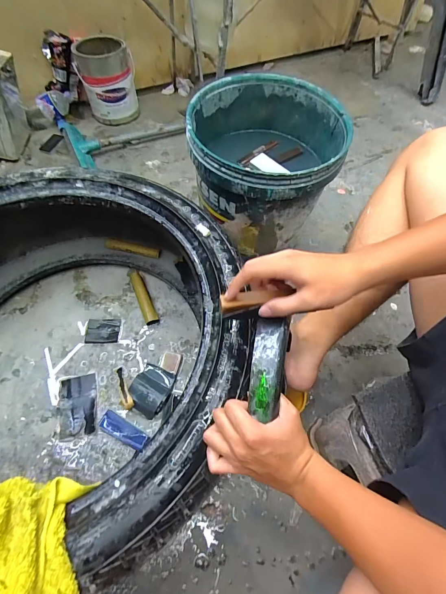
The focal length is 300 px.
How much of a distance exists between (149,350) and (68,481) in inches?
13.14

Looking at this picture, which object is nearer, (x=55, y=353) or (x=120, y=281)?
(x=55, y=353)

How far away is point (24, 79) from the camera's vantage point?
97.6 cm

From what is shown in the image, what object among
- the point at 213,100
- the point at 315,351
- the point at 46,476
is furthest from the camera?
the point at 213,100

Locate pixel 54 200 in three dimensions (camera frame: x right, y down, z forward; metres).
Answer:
(-0.320, -0.184, 0.578)

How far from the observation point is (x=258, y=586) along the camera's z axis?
484 mm

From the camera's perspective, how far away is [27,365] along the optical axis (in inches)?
25.53

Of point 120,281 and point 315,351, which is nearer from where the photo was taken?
point 315,351

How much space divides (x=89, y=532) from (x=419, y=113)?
5.201 ft

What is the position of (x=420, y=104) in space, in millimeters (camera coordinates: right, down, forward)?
(791, -773, 1221)

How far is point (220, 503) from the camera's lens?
1.754 ft

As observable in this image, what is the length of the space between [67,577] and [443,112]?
1681 mm

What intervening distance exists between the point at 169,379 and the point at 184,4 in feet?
4.008

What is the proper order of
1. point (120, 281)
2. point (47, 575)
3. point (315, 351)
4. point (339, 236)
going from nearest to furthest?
point (47, 575) → point (315, 351) → point (120, 281) → point (339, 236)

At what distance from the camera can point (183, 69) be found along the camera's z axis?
1210 millimetres

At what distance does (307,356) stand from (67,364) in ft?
1.617

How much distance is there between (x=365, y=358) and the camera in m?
0.678

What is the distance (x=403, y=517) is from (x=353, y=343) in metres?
0.477

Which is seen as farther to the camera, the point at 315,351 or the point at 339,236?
the point at 339,236

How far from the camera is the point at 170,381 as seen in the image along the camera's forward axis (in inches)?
24.61

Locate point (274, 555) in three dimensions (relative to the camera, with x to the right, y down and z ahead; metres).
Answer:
(0.085, 0.429, 0.504)

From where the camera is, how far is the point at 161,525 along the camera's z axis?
12.71 inches

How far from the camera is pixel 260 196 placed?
52.5 cm
